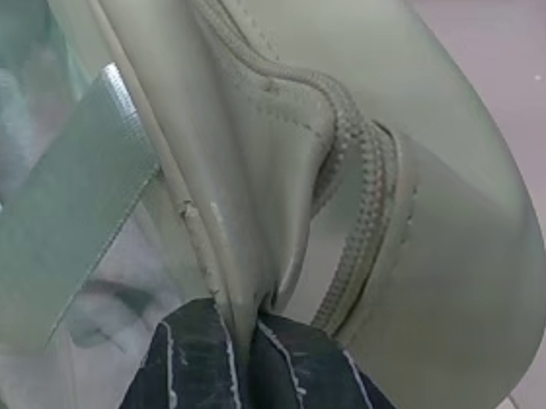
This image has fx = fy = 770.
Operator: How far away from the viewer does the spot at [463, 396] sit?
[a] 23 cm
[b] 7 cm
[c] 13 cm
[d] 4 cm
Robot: c
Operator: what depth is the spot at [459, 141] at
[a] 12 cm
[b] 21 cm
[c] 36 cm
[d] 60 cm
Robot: a
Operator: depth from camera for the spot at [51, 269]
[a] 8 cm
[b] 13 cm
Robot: b
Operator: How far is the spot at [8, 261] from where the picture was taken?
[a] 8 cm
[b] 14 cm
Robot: b
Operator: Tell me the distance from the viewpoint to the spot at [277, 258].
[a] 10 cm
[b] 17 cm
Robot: a
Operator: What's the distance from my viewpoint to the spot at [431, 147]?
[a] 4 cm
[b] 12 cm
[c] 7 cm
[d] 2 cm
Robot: b
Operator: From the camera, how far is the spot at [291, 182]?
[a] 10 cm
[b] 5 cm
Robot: a
